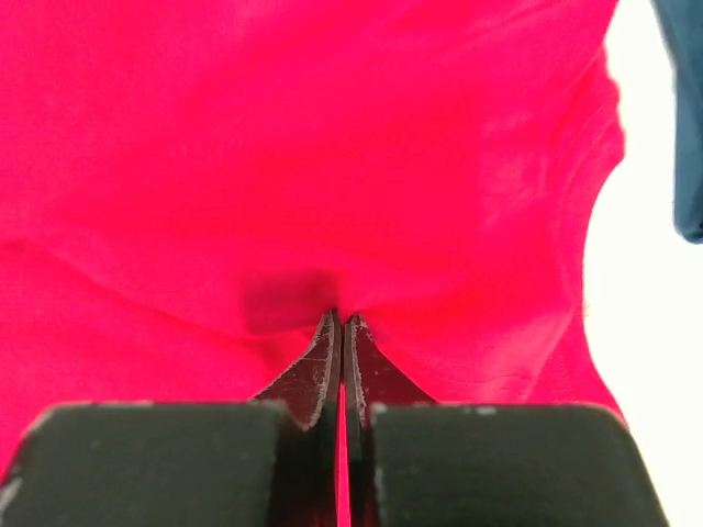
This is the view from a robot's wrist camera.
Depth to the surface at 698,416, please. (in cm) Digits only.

23.8

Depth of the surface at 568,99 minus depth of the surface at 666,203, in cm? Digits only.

-4.1

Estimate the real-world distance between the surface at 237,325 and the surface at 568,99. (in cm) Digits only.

16.3

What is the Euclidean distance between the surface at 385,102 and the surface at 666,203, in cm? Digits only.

16.4

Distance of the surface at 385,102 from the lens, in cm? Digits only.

16.1

